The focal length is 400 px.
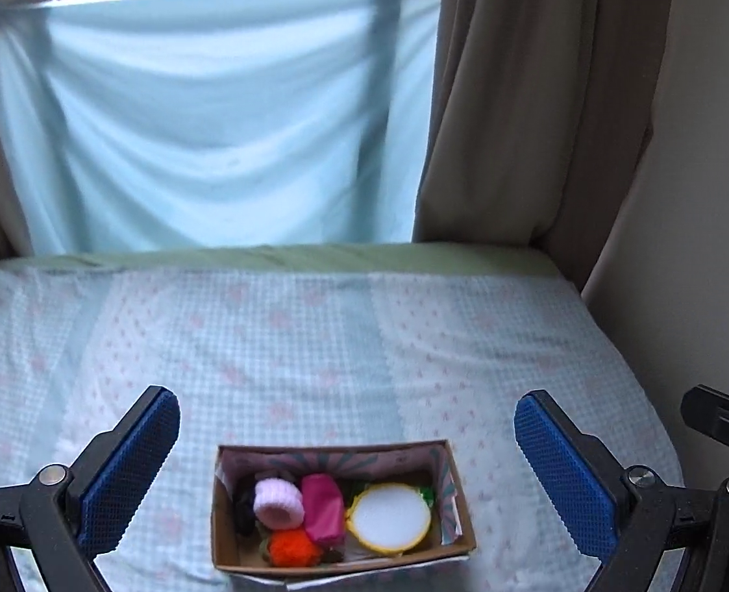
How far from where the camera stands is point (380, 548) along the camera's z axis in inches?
17.63

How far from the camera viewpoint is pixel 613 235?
3.208ft

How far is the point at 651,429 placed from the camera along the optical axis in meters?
0.631

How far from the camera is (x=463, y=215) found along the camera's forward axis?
99.4 centimetres

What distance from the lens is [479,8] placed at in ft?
2.049

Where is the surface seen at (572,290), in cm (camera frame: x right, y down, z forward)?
(53.6, -0.9, 93.0)

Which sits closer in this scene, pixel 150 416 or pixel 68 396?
pixel 150 416

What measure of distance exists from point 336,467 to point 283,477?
77 millimetres

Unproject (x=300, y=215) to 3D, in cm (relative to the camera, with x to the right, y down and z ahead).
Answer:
(-18.8, -23.8, 116.2)

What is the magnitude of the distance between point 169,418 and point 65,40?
1132 millimetres

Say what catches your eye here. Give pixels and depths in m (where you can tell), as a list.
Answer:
- pale pink knitted roll (276, 502): 0.449 m
- blue cloth (219, 121): 0.918 m
- orange pom-pom (292, 549): 0.429 m
- cardboard box (343, 560)
- bed (284, 335): 0.758 m
- magenta pouch (323, 507): 0.475 m

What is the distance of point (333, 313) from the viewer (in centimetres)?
81.1

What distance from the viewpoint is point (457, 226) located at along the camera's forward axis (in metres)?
1.022

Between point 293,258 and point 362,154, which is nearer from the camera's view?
point 293,258

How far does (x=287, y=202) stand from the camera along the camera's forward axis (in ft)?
3.673

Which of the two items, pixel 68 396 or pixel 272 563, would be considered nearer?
pixel 272 563

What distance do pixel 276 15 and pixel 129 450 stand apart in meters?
0.992

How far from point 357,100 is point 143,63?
57.3cm
